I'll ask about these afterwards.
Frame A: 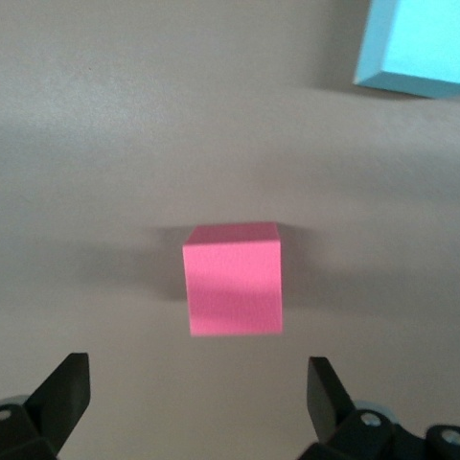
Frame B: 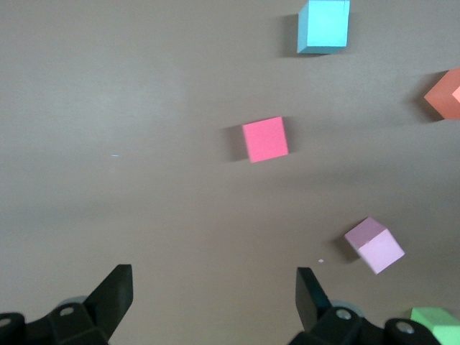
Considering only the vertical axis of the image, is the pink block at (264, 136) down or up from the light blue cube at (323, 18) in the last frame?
down

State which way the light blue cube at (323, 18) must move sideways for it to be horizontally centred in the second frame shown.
left

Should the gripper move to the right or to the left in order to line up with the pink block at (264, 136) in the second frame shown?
right

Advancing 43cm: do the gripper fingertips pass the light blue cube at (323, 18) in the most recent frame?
yes

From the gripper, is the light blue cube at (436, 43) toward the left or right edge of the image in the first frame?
right

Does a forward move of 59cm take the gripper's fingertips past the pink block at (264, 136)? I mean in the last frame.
yes

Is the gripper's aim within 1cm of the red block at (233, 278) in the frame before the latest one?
no

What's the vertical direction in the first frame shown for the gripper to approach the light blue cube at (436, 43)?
up

